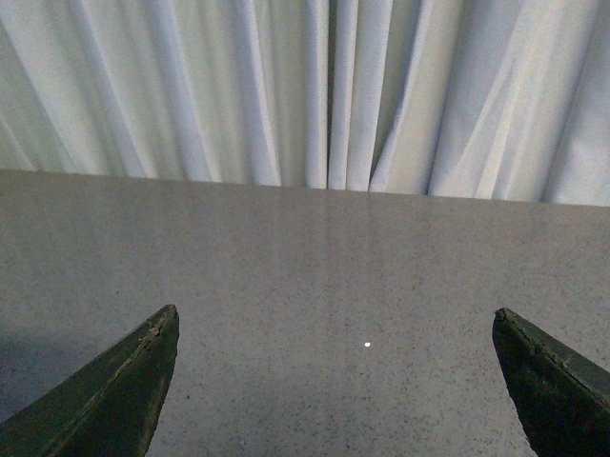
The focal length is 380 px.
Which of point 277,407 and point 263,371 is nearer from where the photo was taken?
point 277,407

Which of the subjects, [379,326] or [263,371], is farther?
[379,326]

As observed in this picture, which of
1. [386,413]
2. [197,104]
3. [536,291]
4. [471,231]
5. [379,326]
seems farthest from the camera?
[197,104]

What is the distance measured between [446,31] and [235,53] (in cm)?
31.2

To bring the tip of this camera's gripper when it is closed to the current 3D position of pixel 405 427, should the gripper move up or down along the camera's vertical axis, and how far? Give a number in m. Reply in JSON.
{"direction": "down", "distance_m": 0.137}

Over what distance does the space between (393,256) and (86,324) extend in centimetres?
37.7

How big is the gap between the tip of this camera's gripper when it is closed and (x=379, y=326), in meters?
0.32

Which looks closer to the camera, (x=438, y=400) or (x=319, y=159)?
(x=438, y=400)

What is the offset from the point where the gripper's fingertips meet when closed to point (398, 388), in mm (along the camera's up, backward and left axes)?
(-117, -238, -76)

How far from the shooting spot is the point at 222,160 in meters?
0.72

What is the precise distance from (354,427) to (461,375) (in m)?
0.11

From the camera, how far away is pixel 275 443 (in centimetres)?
30.1

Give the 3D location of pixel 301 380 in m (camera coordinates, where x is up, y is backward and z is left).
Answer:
(-0.136, -0.349, 0.003)

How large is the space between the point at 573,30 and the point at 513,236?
0.27 m

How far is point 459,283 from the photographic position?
1.496 ft

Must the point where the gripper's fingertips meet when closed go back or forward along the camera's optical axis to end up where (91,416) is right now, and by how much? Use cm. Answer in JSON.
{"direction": "back", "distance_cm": 3.6}

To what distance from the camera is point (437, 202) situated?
0.63m

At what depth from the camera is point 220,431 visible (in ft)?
1.02

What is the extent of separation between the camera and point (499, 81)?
498 mm

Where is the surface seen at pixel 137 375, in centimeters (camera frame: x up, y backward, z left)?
(-2.9, -7.8, 3.5)

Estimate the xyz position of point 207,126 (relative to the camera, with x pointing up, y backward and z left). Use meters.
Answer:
(0.191, -0.678, 0.175)

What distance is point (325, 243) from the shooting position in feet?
1.76

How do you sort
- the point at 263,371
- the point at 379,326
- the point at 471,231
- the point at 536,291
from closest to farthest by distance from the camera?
the point at 263,371 → the point at 379,326 → the point at 536,291 → the point at 471,231

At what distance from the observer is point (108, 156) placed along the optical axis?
774 millimetres

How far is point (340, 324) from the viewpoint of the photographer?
1.336ft

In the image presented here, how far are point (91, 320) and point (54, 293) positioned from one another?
81 mm

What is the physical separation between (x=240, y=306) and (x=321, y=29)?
1.275ft
